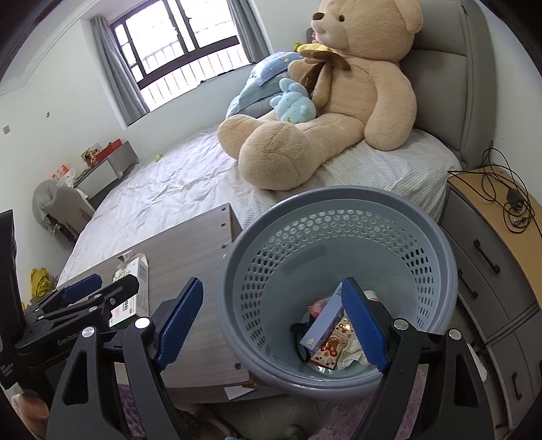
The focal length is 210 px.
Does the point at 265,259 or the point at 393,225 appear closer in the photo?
the point at 393,225

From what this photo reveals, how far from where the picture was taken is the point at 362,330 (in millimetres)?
83

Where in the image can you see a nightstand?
(501, 237)

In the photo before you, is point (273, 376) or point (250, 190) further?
point (250, 190)

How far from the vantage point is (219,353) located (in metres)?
0.19

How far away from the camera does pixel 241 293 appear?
0.25 m

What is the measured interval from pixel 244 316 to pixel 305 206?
175 millimetres

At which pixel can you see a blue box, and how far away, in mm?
[324, 325], 353 mm

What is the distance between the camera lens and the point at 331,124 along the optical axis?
1.946ft

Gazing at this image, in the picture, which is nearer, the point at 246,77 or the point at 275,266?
the point at 275,266

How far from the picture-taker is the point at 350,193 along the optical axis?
10.96 inches

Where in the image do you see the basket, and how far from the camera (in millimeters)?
(339, 210), 304 millimeters

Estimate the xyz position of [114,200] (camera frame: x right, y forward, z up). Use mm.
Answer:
(-1064, 1096, 210)

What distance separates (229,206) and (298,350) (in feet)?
1.04

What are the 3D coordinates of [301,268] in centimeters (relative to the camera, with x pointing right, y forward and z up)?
(5.2, 36.5, -6.7)

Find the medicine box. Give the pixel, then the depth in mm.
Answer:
(140, 302), 249 mm

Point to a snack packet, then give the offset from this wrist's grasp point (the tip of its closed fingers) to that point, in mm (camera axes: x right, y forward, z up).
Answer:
(330,349), offset (108, 205, -184)

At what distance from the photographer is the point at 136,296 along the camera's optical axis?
246 mm

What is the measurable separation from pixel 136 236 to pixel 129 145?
1.41m

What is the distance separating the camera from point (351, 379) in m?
0.12

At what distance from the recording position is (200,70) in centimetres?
160.1

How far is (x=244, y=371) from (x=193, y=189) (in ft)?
2.28
